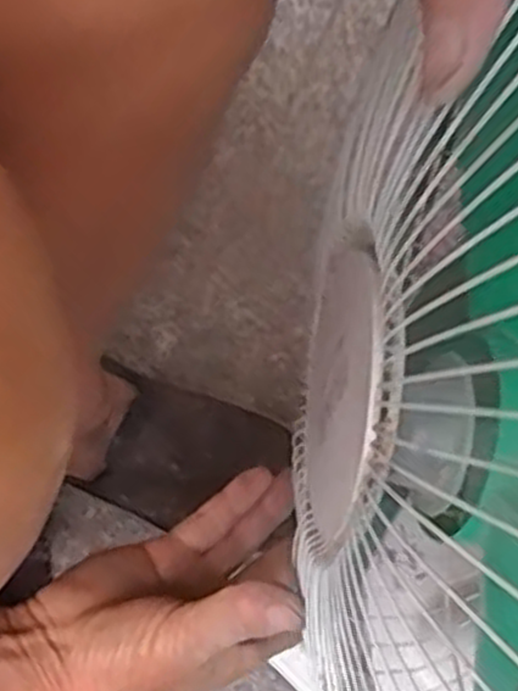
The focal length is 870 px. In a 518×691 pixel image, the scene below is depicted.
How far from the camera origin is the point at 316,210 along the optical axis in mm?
698

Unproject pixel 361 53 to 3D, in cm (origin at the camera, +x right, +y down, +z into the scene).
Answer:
(7.3, -21.7, 75.4)

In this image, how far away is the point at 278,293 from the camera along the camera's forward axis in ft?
2.20

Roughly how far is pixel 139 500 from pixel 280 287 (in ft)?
0.73

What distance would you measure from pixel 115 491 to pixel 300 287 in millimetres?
233

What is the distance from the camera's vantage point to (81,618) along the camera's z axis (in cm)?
34.2

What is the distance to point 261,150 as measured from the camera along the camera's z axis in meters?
0.72

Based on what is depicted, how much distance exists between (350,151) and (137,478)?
26.8cm

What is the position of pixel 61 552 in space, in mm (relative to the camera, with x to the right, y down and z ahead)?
(-134, 140, 566)

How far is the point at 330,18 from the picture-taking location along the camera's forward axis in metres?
0.77

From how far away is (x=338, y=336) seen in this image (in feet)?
0.96

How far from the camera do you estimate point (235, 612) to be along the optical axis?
32.1cm

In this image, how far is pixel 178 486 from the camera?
1.668 feet

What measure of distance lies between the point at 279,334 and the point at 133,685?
0.36 meters

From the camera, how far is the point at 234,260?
678 mm

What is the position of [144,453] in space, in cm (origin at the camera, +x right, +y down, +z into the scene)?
(-6.8, 6.5, 50.8)
